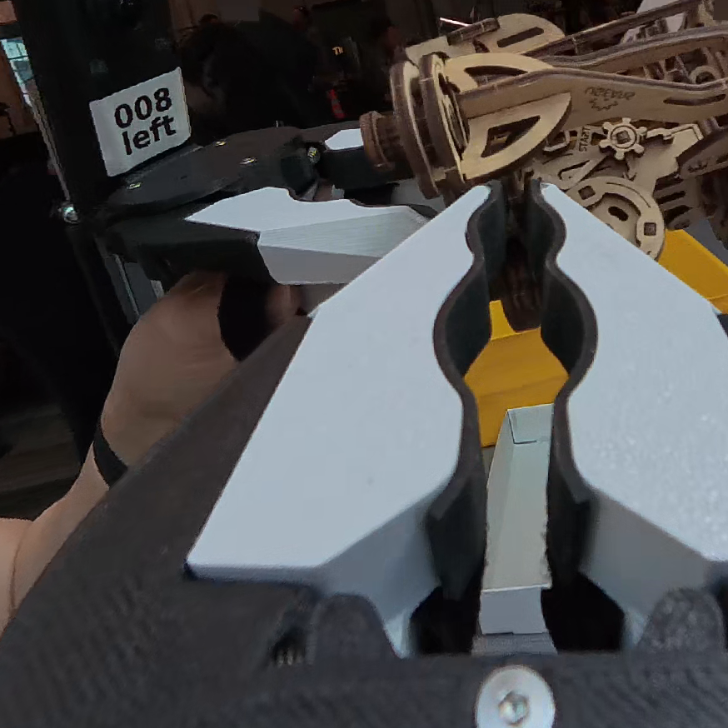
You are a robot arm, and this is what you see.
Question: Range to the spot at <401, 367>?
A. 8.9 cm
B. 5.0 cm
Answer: A. 8.9 cm

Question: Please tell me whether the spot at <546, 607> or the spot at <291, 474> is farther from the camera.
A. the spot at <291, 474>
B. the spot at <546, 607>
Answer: B. the spot at <546, 607>

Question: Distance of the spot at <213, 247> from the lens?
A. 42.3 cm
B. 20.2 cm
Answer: B. 20.2 cm

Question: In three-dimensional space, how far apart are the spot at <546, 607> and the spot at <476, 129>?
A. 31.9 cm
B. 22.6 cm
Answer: A. 31.9 cm

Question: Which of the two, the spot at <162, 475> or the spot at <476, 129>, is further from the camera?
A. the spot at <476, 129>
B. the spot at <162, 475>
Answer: A. the spot at <476, 129>

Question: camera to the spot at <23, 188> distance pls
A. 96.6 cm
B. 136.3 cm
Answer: B. 136.3 cm

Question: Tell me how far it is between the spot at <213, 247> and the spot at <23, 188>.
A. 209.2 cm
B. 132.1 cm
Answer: B. 132.1 cm

